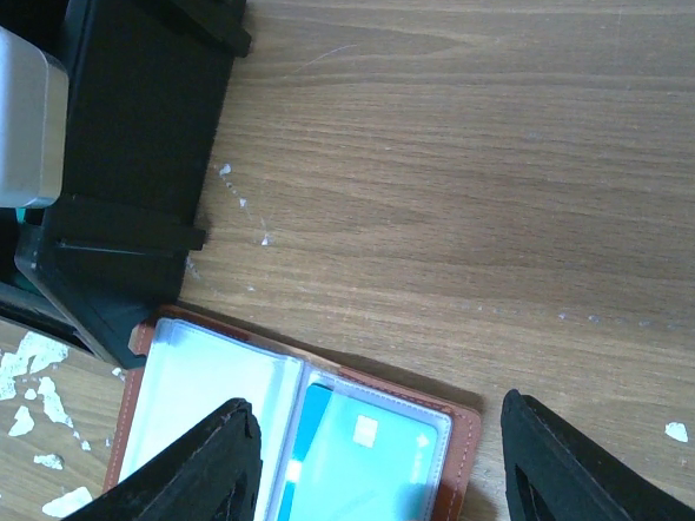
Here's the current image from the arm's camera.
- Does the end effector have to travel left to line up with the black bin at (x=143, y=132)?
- yes
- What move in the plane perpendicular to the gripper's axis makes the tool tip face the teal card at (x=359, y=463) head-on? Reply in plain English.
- Roughly 0.8 centimeters to the left and 7.2 centimeters down.
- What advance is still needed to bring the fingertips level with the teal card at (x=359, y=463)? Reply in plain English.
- 5.1 centimeters or so.
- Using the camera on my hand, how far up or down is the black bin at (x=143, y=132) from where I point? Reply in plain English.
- Just 4.1 centimeters up.
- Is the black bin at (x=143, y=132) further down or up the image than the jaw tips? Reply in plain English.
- The black bin at (x=143, y=132) is further up in the image.
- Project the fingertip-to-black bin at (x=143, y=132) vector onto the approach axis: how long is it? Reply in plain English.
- That'd be 10.1 centimeters.
